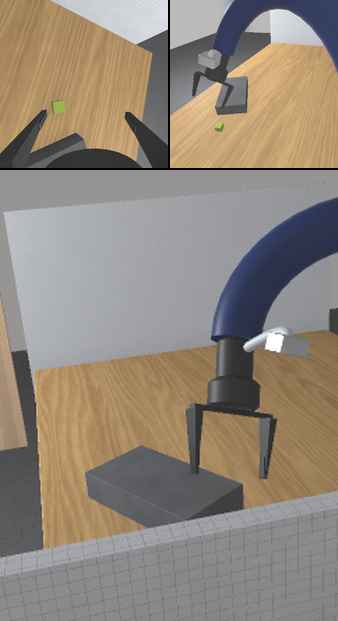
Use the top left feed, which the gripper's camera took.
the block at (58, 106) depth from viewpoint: 10.7 in
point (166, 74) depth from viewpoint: 71.3 in
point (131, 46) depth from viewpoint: 15.7 in
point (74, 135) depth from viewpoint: 11.4 in
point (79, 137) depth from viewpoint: 10.7 in
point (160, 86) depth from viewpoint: 68.5 in
